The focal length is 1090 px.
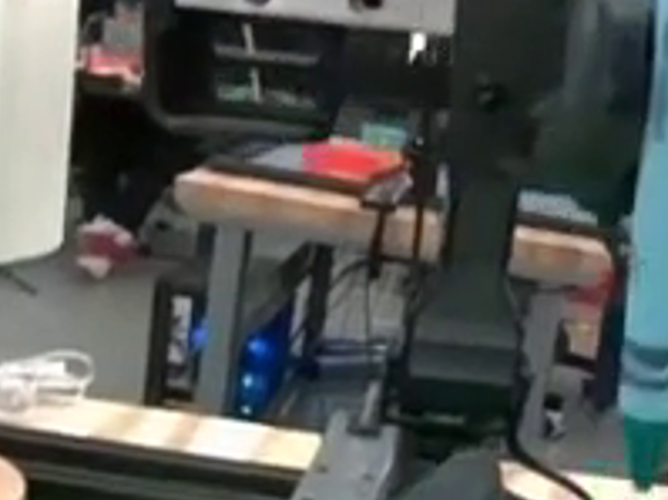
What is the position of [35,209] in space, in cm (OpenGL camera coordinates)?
(-13.5, 1.8, -55.4)

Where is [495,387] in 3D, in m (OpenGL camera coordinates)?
(0.094, -0.080, -0.625)

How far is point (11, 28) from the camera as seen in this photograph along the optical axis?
0.52 m

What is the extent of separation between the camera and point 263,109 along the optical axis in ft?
0.75

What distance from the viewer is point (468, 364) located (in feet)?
2.05

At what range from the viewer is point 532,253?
5.448 ft

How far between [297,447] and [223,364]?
1.11 meters

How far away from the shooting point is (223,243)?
1.84m

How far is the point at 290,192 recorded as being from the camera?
6.013 feet

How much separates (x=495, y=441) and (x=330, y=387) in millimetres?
1826

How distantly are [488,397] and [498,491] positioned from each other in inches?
21.28

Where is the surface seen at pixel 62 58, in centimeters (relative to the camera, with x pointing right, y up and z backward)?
(-11.9, 8.7, -54.4)

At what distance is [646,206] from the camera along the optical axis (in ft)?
0.43

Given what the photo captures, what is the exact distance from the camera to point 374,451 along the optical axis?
758mm

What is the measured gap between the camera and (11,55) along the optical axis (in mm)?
518

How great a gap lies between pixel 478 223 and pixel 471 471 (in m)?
0.53
